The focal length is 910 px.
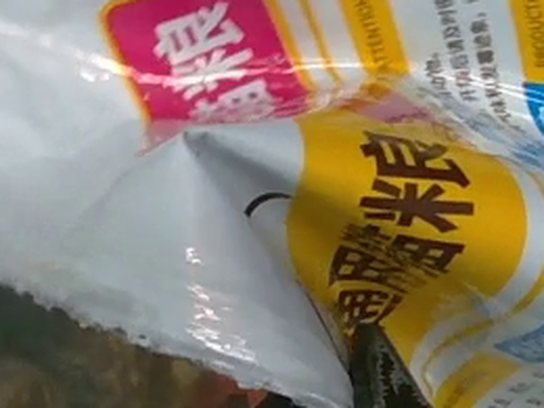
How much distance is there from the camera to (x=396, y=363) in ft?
0.417

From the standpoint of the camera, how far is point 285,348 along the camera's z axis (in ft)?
0.395

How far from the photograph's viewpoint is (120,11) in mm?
158

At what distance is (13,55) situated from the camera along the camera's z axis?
0.504 feet
